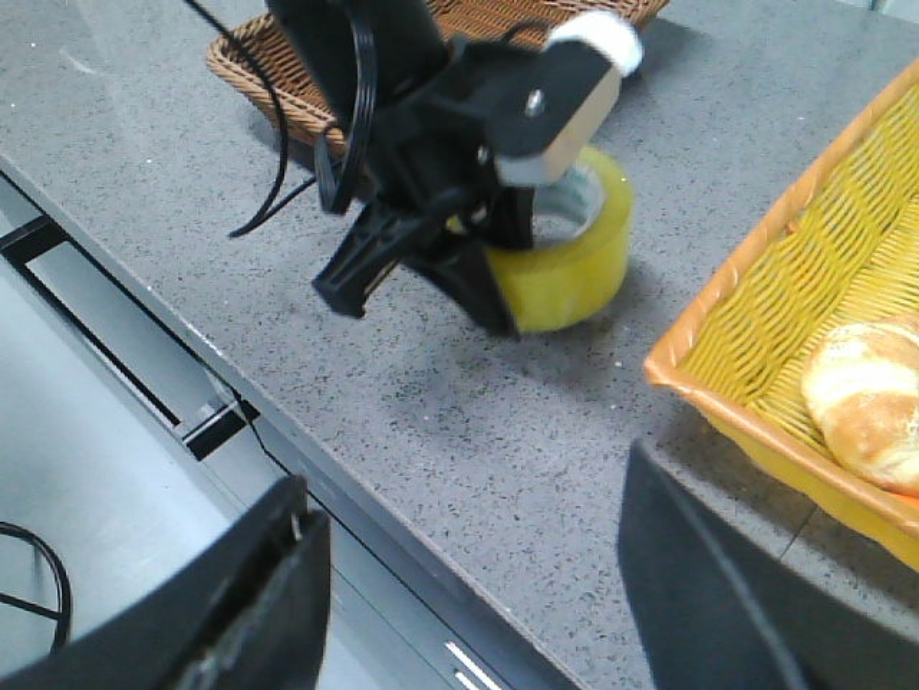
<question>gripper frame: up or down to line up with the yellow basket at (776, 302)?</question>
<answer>down</answer>
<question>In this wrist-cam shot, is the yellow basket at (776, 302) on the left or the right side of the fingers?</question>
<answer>right</answer>
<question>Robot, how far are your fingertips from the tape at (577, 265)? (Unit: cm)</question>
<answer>24.7</answer>
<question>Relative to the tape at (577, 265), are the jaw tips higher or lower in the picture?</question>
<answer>Lower.</answer>
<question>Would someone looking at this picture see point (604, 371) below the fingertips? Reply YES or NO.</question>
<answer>NO.</answer>
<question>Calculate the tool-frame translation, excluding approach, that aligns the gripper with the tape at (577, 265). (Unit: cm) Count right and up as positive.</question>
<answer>[5.6, -2.2]</answer>
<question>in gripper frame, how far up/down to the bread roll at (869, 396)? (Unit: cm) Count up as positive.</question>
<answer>-6.6</answer>
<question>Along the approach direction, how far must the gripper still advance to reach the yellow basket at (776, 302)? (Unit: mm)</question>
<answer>256</answer>
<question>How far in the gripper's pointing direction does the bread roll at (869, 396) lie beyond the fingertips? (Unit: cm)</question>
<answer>18.4</answer>
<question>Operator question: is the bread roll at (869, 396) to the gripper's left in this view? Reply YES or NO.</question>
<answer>NO.</answer>
